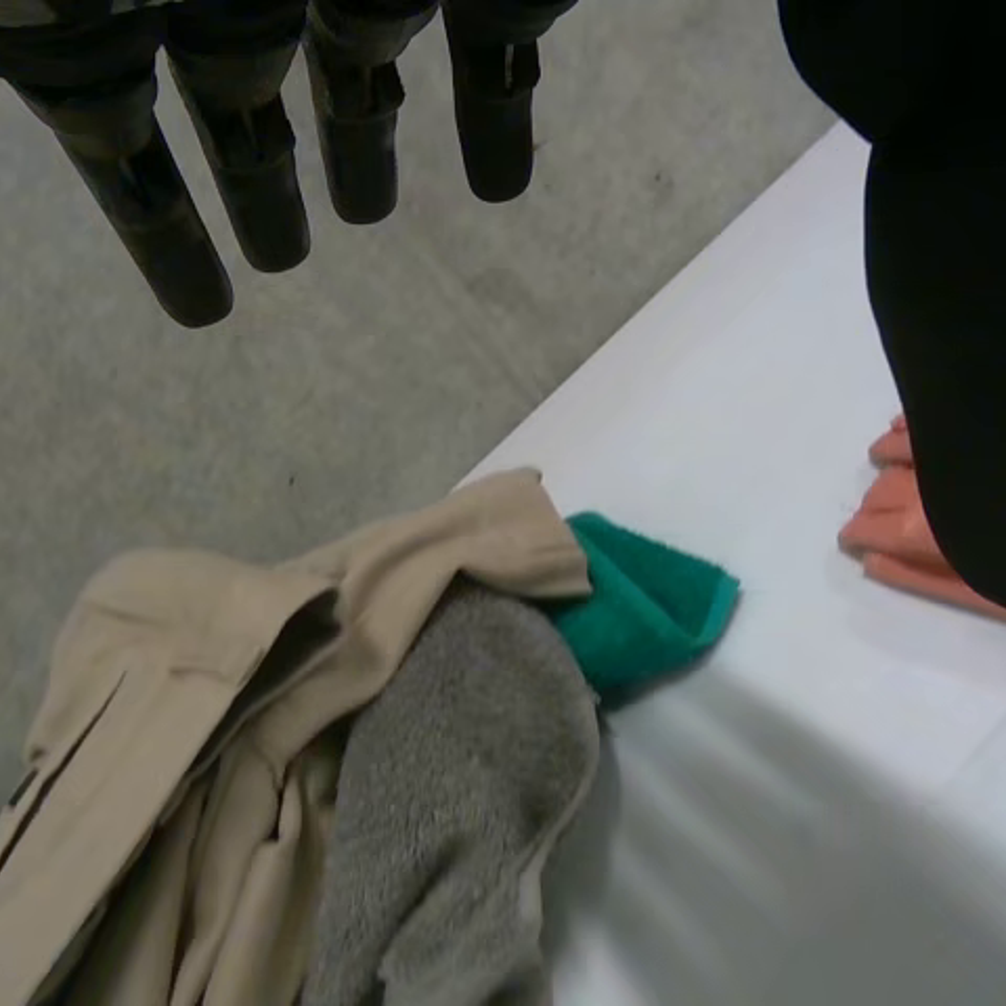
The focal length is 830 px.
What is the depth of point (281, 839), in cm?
24.2
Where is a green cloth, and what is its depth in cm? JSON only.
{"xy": [657, 608], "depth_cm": 32.1}
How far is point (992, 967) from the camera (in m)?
0.18
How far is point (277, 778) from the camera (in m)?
0.25
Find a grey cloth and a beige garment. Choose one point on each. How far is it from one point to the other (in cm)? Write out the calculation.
Grey cloth: at (470, 759), depth ≈ 26.5 cm
Beige garment: at (149, 879), depth ≈ 23.0 cm
Gap in the image plane ≈ 9.1 cm
Depth gap = 26.5 − 23.0 = 3.5 cm
Distance = √(gap in the image plane² + depth gap²) = √(9.1² + 3.5²) = 9.7 cm
